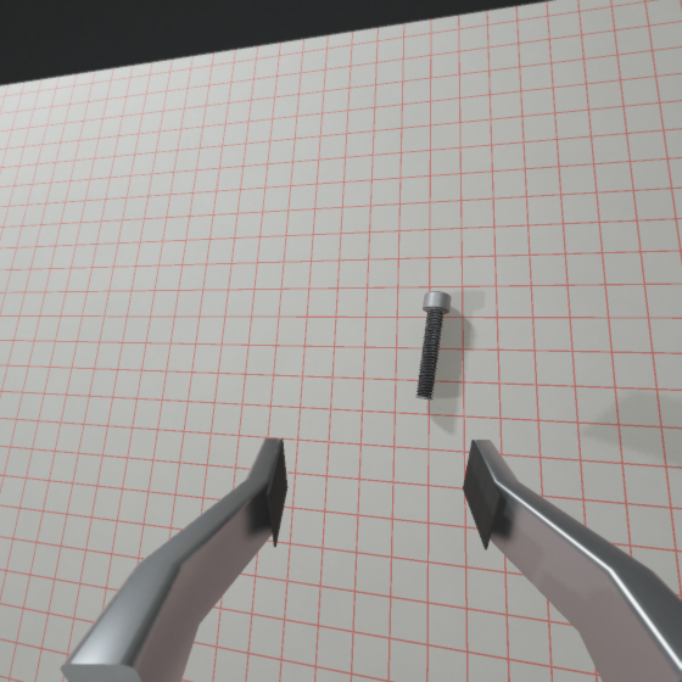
Looking at this frame, how far are the fingertips from the bolt (millimeters)? A rough figure will do. Answer in a sentence.

The Euclidean distance from the gripper fingertips to the bolt is 106 mm.

Up or down from the gripper's aim in the wrist cam: how far to point (x=305, y=295) (millimeters)? A rough figure will do. Answer in a sentence.

Looking through the wrist camera, the vertical separation between the gripper's forward line and point (x=305, y=295) is 23 mm up.

How far do I need to slide sideways to line up with point (x=305, y=295) (millimeters)? A rough figure will do. Answer in a sentence.

The off-center distance of point (x=305, y=295) from the gripper centerline is 38 mm to the left.

Relative to my gripper, is point (x=639, y=278) on the left or the right? Tell me briefly.

To center on point (x=639, y=278), the arm must translate right.

If the end effector should aim straight at point (x=177, y=272), what in-plane move is needed (millimeters)? A rough figure will do. Answer in a sentence.

Pointing the fingers straight at point (x=177, y=272) calls for a shift of 133 mm to the left and 31 mm up.

Along the approach direction, how far is point (x=177, y=272) past the fingertips (millimeters)? A rough figure will do. Answer in a sentence.

Counting only the direction the gripper points, point (x=177, y=272) is ahead of the jaw tips by 153 mm.

How far is it, along the gripper's heading, from the fingertips to point (x=639, y=278) (millimeters)? A rough figure will do. Answer in a sentence.

The axial distance from the jaws to point (x=639, y=278) is 100 mm.

In this picture, how far from the camera is point (x=305, y=295) (millimeters)? A rough figure will do. Answer in a sentence.

Seen from the camera, point (x=305, y=295) lies at a depth of 232 mm.

